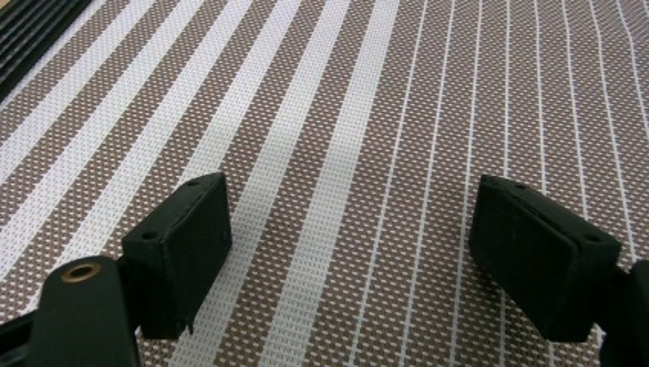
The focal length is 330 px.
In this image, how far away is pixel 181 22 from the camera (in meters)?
0.151

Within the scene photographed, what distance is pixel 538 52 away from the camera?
0.146 metres

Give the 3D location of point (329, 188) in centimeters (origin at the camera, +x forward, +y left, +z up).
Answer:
(11.2, -0.2, -0.2)

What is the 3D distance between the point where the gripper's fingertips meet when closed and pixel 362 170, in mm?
12

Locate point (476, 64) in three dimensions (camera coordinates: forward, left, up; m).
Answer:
(0.141, -0.065, 0.050)

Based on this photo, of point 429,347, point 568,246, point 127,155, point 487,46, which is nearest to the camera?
point 568,246

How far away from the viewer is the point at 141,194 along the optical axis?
11.0 cm

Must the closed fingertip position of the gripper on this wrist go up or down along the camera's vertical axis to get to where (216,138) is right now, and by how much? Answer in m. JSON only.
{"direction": "up", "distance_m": 0.023}

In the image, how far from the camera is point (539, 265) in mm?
68

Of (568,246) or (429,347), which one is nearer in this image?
(568,246)

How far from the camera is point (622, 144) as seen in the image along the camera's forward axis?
0.123 m

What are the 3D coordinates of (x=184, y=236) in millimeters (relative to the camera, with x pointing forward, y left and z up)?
(67, 28, -11)

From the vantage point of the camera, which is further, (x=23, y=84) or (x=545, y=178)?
(x=23, y=84)

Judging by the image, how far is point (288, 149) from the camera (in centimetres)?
11.9

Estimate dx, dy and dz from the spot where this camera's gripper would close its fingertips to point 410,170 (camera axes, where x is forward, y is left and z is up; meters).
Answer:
(0.004, -0.022, 0.011)

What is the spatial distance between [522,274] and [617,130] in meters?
0.096

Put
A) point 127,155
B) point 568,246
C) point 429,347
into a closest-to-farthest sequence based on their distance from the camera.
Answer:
point 568,246 → point 429,347 → point 127,155

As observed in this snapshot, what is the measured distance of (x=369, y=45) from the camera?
0.145 metres

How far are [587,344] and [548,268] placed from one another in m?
0.033

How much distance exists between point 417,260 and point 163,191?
0.085 meters

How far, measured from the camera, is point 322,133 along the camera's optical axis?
12.3 cm

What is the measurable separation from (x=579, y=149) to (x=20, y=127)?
207 mm

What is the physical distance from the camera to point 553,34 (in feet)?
0.497

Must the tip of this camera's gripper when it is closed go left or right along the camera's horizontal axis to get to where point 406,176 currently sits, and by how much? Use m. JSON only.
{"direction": "right", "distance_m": 0.020}

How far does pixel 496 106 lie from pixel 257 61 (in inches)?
3.88

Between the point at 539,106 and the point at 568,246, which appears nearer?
the point at 568,246

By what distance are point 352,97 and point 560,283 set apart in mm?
93
